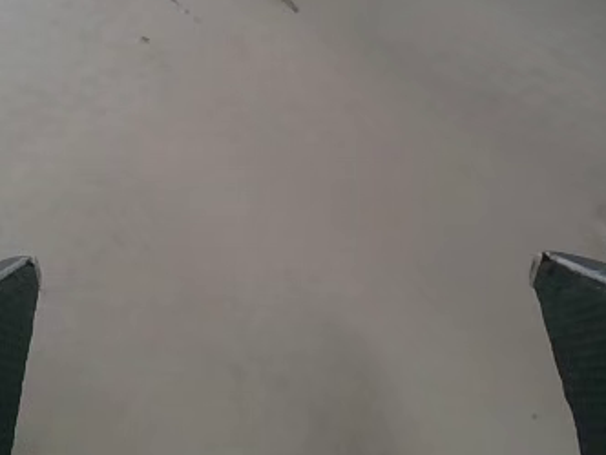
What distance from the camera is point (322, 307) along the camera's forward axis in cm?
14.6

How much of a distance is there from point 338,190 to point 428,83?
6.0 centimetres

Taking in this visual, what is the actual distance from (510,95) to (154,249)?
5.07 inches

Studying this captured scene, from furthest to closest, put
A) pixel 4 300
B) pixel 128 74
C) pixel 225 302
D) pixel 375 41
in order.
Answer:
pixel 375 41
pixel 128 74
pixel 225 302
pixel 4 300

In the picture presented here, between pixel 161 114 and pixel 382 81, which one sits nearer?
pixel 161 114

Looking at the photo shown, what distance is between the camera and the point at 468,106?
21.0cm

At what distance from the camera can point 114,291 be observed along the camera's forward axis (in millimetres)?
132

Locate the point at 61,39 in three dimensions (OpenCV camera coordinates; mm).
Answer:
(-59, -46, 172)

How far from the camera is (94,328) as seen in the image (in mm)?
126

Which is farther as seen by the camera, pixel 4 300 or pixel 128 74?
pixel 128 74

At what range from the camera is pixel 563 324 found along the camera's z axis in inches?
3.74

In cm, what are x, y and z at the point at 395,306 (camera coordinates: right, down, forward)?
(1.9, 1.6, 15.2)

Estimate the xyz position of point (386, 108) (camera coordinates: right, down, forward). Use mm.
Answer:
(22, -32, 196)

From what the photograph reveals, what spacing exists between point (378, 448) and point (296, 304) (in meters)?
0.032

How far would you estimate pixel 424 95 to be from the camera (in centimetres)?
20.6

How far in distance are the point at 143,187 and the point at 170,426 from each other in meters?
0.053

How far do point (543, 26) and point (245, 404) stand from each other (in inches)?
7.41

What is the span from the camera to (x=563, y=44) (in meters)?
0.253

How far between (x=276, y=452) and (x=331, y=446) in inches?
0.40

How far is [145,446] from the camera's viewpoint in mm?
116

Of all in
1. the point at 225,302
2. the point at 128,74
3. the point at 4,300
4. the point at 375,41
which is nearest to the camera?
the point at 4,300

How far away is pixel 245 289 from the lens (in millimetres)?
143

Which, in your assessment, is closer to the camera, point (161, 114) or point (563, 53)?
point (161, 114)
